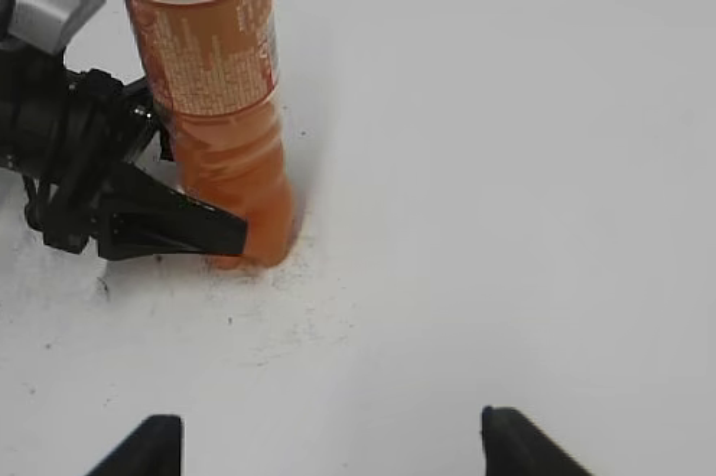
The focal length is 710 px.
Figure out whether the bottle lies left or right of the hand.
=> Left
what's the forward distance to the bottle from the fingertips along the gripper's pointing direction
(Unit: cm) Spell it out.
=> Nineteen centimetres
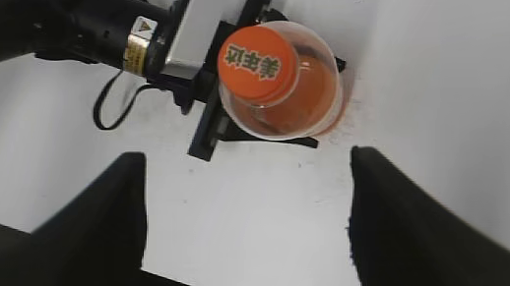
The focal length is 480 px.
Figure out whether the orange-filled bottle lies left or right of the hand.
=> Right
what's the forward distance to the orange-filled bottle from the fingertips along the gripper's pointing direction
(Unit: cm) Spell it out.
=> Seven centimetres
